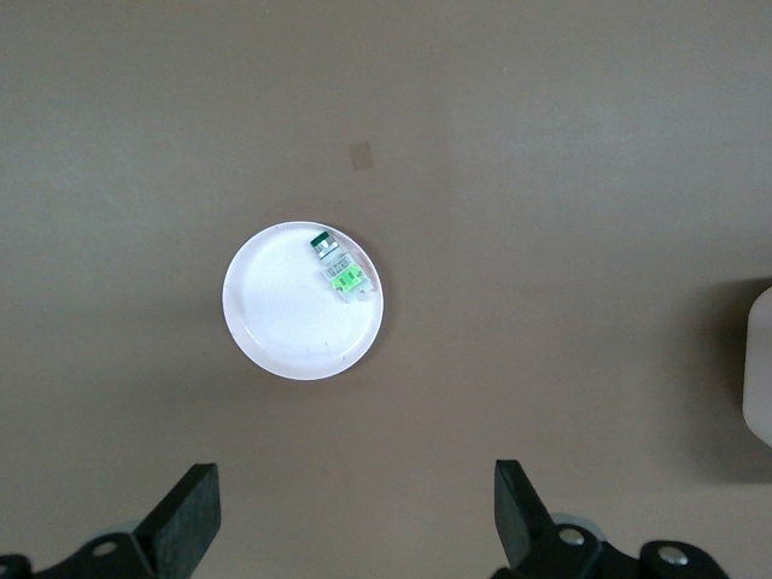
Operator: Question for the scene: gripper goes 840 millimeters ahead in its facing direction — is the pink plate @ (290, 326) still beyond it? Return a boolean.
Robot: False
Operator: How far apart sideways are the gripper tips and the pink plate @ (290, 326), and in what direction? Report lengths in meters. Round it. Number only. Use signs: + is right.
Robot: -0.11
